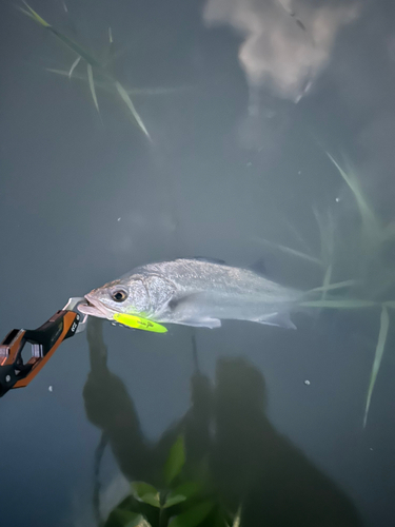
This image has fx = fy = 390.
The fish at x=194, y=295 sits 66 cm from the camera.
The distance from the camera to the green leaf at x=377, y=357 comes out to 68 cm.
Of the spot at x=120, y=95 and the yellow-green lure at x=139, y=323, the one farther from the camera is the spot at x=120, y=95.
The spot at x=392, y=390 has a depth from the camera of 67 cm.
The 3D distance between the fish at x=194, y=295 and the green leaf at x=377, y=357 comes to 34 cm.
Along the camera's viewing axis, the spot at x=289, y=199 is 72 cm out.
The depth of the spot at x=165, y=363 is 68 cm.
